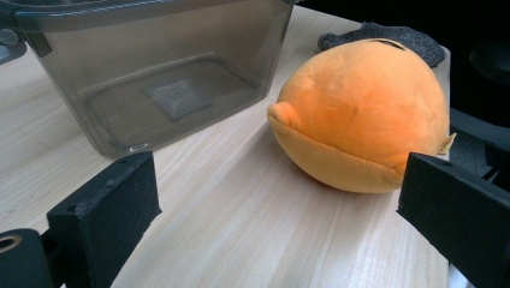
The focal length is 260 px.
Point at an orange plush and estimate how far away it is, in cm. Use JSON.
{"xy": [359, 113], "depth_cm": 16.2}
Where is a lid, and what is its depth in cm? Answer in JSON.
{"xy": [27, 15], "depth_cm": 12.0}
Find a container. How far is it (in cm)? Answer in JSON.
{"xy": [158, 65], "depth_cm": 18.4}
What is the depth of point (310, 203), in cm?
21.1
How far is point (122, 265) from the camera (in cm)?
7.2
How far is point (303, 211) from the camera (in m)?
0.20
